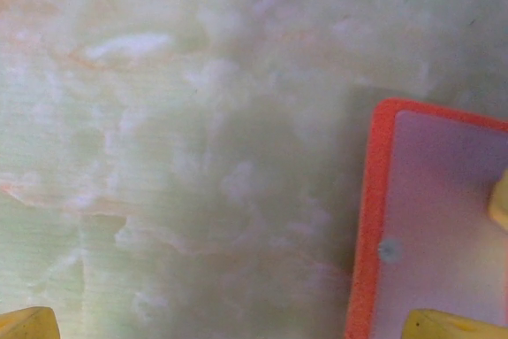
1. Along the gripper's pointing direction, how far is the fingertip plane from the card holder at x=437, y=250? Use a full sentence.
Along the tool axis, the card holder at x=437, y=250 sits beyond the tool tip by 3 cm.
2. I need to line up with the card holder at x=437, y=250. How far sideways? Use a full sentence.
To line the gripper up with the card holder at x=437, y=250, it needs to move 8 cm to the right.
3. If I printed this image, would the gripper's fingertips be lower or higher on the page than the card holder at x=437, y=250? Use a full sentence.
In the image, the gripper's fingertips appear lower than the card holder at x=437, y=250.
